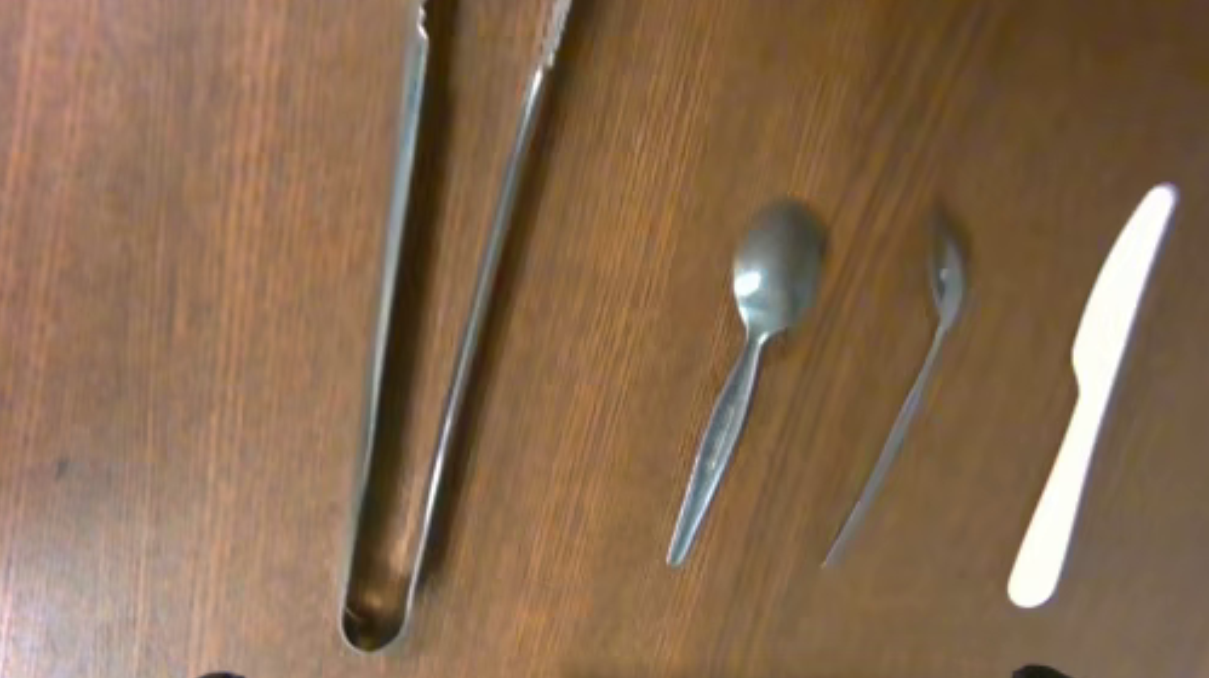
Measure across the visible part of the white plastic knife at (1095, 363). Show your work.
Real size ≈ 17.4 cm
Endpoints: (1020, 607), (1149, 193)
Apparent size = √((1149 - 1020)² + (607 - 193)²) = 434 px
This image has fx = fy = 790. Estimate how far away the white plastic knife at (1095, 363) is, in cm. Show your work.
Distance = focal length × real size / apparent size = 790 × 17.4 / 434 = 31.7 cm
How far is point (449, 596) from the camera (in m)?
0.265
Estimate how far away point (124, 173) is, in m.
0.206
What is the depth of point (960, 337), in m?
0.292
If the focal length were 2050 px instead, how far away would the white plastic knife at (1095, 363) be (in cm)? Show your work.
Distance = focal length × real size / apparent size = 2050 × 17.4 / 434 = 82.2 cm
